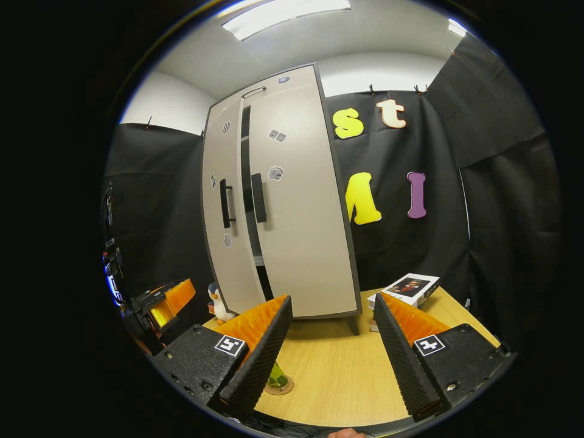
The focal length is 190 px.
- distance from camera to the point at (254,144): 47 centimetres
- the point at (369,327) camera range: 46 centimetres
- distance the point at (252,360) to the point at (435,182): 112 centimetres
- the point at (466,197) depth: 68 centimetres
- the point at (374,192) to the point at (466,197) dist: 60 centimetres
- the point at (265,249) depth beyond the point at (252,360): 40 centimetres
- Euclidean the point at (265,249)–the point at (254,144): 33 centimetres
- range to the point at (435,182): 77 centimetres
